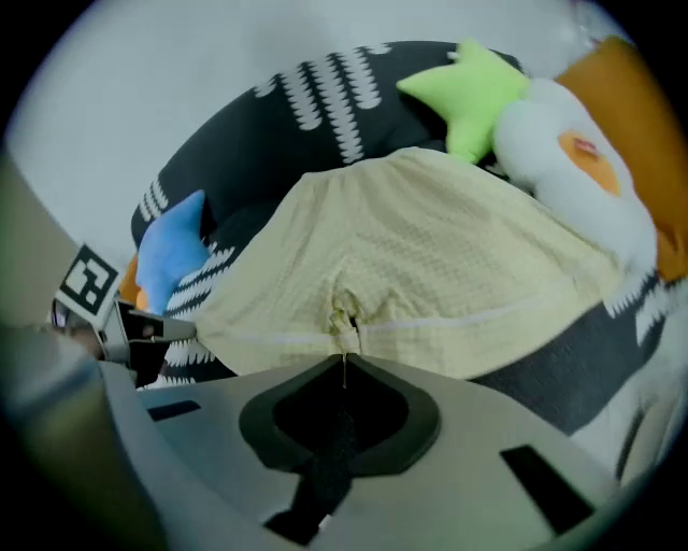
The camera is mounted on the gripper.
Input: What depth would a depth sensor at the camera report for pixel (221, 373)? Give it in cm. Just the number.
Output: 15.0
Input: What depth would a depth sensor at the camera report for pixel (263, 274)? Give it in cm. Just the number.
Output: 19.9
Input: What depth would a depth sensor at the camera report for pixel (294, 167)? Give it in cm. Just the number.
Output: 34.1
